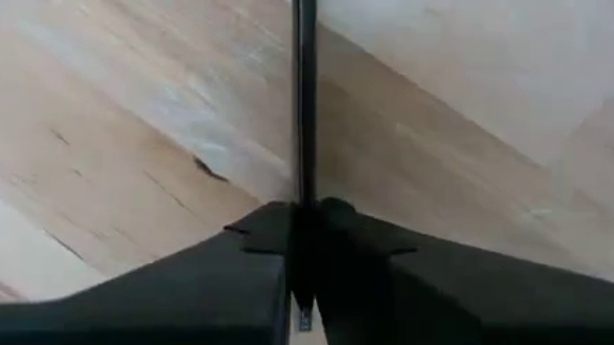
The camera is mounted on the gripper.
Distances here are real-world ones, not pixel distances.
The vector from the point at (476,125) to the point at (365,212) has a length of 4 centimeters.
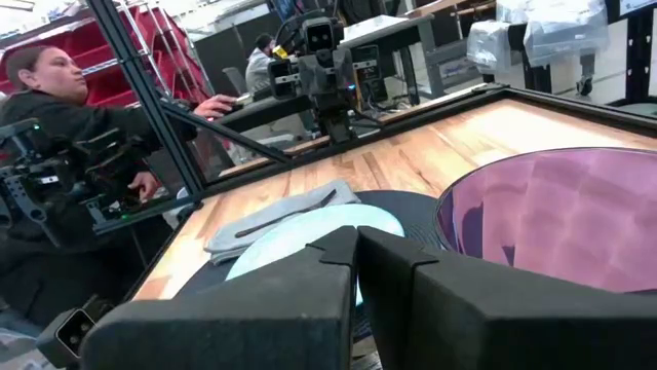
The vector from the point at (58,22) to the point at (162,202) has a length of 285 centimeters.
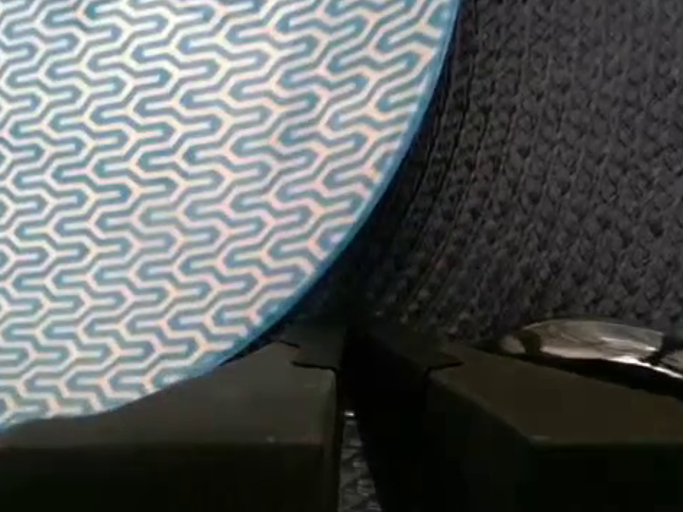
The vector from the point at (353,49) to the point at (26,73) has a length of 9 centimeters.
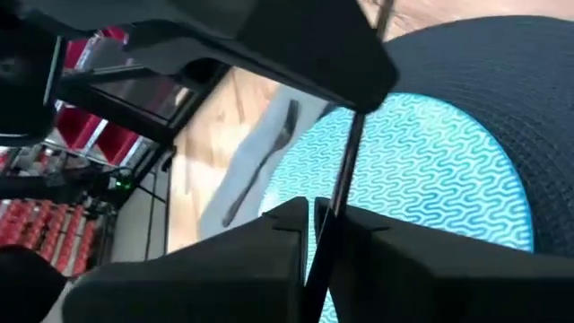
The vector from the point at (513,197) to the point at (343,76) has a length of 14 centimeters.
